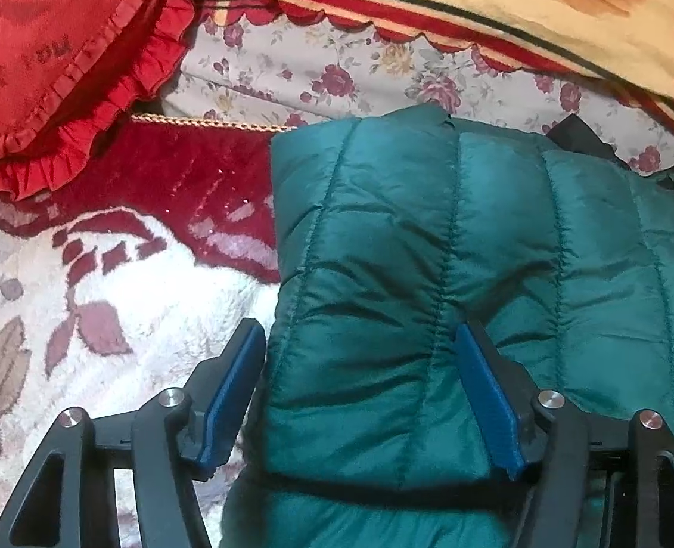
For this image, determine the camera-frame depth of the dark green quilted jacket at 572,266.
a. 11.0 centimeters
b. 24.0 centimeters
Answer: a
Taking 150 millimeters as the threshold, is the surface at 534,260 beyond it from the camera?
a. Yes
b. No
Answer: b
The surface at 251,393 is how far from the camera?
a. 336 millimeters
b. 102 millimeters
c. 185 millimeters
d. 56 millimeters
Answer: b
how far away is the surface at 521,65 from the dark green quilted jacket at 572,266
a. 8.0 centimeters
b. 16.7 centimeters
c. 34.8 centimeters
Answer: b
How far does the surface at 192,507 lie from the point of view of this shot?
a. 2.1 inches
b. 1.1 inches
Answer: a
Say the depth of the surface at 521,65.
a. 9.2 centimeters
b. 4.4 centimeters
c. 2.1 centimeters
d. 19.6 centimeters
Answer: d
